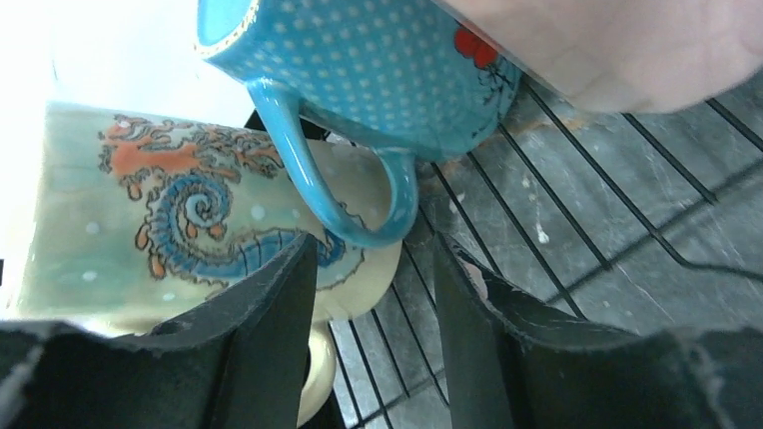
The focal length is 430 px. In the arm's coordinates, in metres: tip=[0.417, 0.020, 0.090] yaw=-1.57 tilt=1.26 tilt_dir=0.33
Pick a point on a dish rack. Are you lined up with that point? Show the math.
Dish rack: pixel (624, 211)
Spot straight below the gripper: (486, 256)
Error right in the image ≈ 0.061 m
Error up in the image ≈ 0.012 m
Image right, in the arm's axes = (cos(yaw), sin(yaw)) = (cos(-1.57), sin(-1.57)) = (0.001, -1.000)
Image up, in the arm's axes = (-sin(yaw), cos(yaw)) = (1.000, 0.001)
Move = error right · image right + error up · image up = 0.061 · (0.001, -1.000) + 0.012 · (1.000, 0.001) = (0.012, -0.061) m
Goal = tip + move = (0.417, 0.020) + (0.012, -0.061) = (0.429, -0.041) m
Distance to move = √(0.012² + (-0.061)²) = 0.062 m
Lined up (within 0.02 m)? 0.062 ≥ 0.02, so no
